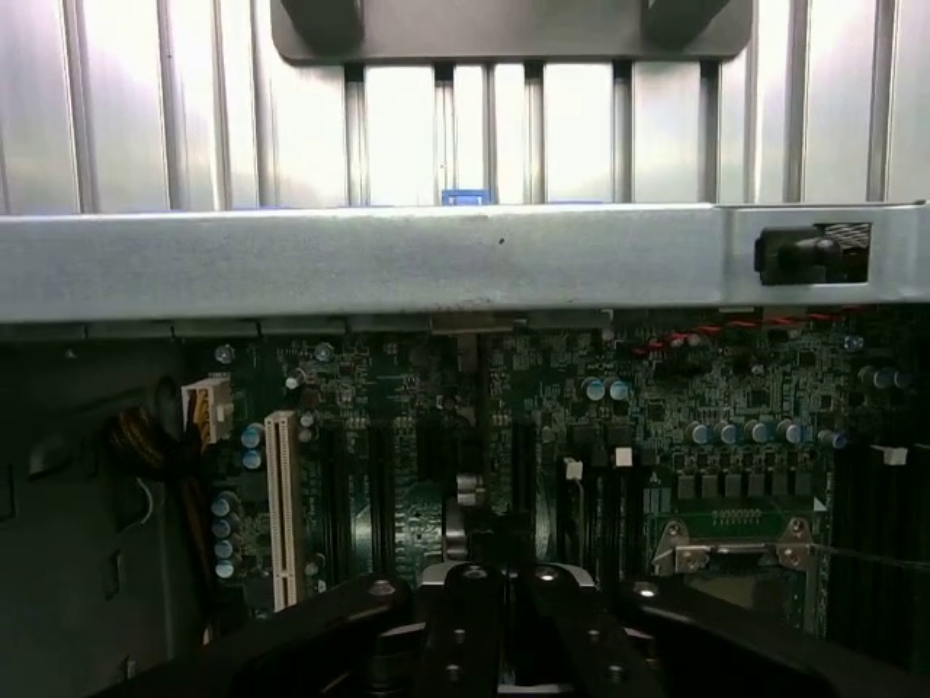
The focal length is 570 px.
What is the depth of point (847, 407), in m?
0.249
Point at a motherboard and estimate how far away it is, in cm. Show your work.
Location: (657, 442)
Opposite edges: (212, 471), (834, 471)
Span in the image = 834 − 212 = 622 px
Real span ≈ 27.3 cm
Depth = focal length × real span / span in the image = 570 × 27.3 / 622 = 25.0 cm
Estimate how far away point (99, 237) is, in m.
0.089
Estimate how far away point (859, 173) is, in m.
0.260
